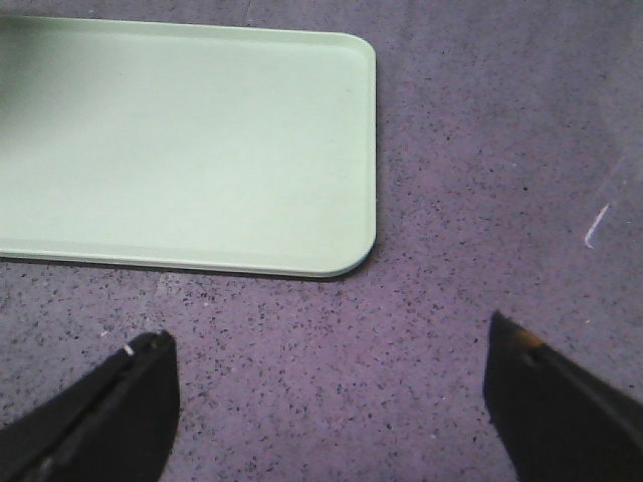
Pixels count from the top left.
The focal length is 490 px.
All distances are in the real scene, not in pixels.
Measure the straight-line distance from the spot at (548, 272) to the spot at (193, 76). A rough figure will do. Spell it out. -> Thirty-two centimetres.
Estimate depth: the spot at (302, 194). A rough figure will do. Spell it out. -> Thirty-four centimetres.
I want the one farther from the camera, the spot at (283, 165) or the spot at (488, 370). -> The spot at (283, 165).
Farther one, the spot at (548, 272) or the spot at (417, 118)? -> The spot at (417, 118).
